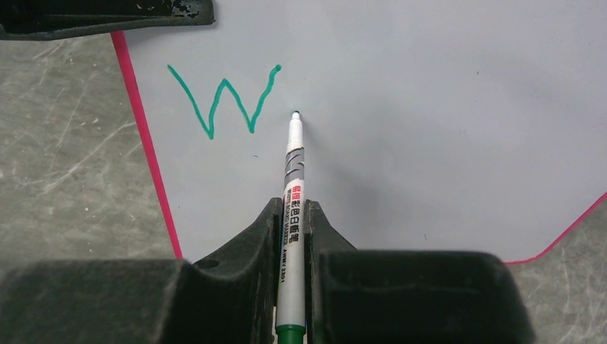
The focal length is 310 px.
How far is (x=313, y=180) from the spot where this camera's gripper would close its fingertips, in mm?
95

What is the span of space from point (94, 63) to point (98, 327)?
1.454 feet

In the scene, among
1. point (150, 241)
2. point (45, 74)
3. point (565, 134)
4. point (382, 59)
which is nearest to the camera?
point (382, 59)

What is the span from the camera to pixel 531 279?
15.97 inches

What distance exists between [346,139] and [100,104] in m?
0.314

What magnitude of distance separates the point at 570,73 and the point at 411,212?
15.6cm

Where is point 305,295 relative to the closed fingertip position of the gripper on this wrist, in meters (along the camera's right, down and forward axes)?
(0.004, 0.025, -0.040)

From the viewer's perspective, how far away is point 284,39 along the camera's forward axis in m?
0.169

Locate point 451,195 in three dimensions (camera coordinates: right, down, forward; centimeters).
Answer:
(12.9, 2.2, 28.1)

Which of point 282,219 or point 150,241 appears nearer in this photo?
point 282,219

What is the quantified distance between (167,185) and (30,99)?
265mm

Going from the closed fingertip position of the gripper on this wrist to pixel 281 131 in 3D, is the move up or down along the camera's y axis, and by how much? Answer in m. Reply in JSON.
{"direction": "up", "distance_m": 0.045}

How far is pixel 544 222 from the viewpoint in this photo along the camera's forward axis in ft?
1.092

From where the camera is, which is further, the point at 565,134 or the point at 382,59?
the point at 565,134

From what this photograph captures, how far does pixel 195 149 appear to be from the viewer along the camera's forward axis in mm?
209

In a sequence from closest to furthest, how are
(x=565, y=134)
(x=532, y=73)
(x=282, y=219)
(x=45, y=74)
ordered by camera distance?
(x=282, y=219)
(x=532, y=73)
(x=565, y=134)
(x=45, y=74)

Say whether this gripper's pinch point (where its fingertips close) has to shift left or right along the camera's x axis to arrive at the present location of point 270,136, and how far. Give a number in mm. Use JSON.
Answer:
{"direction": "left", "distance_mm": 20}

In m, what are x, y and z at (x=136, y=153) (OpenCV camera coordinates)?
(-0.201, -0.020, 0.357)

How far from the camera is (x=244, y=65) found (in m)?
0.176

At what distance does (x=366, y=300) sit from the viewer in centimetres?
3.2

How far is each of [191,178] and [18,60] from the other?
0.317 metres

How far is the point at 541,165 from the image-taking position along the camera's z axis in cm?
27.1

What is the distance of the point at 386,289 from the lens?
0.107 feet

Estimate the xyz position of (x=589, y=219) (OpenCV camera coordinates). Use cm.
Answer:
(40.5, 7.1, 44.4)

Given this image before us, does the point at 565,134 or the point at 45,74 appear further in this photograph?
the point at 45,74

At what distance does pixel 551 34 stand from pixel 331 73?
13.7 cm

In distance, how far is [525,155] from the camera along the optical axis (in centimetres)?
25.8
